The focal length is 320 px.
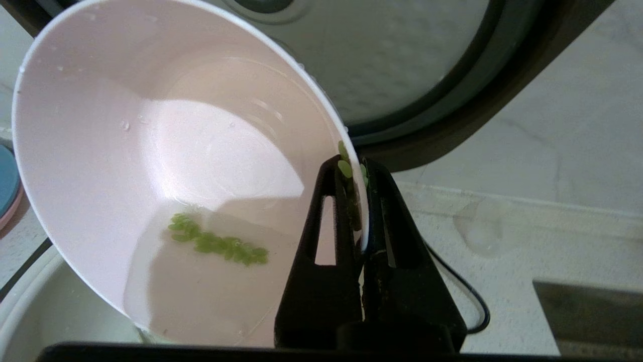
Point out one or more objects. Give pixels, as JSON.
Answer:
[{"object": "bowl", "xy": [150, 150]}]

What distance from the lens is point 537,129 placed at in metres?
0.375

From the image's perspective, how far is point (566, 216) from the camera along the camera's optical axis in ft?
1.527

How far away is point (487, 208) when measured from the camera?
0.458m

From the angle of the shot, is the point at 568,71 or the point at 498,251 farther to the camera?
the point at 498,251

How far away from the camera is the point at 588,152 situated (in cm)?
39.3

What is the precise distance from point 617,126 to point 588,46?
0.118 m

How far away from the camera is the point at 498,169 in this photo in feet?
1.364

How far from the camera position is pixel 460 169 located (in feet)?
1.371

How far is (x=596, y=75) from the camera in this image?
33.0 cm

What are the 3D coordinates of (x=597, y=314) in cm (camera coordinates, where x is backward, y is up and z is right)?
(-44.5, -18.2, 37.4)

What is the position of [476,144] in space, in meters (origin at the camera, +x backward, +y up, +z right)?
(-0.391, 0.047, 0.184)

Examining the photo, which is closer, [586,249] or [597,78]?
[597,78]

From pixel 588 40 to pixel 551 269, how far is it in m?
0.303

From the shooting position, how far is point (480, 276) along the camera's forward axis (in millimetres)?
431

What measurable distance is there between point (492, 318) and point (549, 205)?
7.32 inches

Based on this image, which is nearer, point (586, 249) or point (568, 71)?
point (568, 71)

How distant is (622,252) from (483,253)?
0.764 feet
